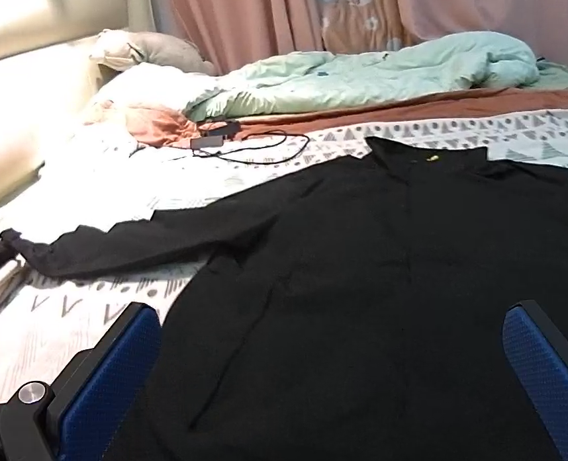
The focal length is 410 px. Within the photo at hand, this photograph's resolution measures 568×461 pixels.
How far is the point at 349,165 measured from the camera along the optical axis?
0.798m

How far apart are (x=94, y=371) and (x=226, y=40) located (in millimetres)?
1733

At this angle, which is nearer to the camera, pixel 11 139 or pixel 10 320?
pixel 10 320

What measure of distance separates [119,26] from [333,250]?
1.436 metres

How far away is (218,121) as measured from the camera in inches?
49.86

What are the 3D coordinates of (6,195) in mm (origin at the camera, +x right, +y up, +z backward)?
(-733, 72, -903)

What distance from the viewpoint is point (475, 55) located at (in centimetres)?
113.2

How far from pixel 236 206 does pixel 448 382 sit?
0.468 metres

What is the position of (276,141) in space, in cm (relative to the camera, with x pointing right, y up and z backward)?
(-2.2, 23.7, -108.2)

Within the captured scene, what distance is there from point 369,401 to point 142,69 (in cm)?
134.6

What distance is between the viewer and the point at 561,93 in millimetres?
1024

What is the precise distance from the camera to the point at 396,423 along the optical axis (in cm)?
31.4

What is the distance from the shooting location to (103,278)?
60.7 cm

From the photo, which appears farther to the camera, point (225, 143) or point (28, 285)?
point (225, 143)

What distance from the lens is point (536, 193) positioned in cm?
58.7

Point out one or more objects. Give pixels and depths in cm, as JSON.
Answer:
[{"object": "black shirt", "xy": [391, 295], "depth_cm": 46.7}]

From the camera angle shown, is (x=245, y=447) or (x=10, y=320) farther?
(x=10, y=320)

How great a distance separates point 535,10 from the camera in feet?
4.151
